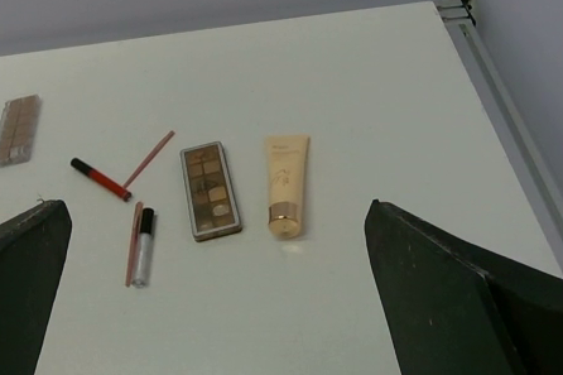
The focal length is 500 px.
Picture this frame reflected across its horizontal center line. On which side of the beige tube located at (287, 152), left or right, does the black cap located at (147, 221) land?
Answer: Left
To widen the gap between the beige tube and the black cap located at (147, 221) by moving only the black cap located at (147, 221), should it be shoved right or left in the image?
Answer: Left
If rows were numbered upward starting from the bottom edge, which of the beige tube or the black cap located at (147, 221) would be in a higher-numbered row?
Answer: The beige tube
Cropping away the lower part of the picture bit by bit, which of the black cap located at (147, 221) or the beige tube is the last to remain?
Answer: The beige tube
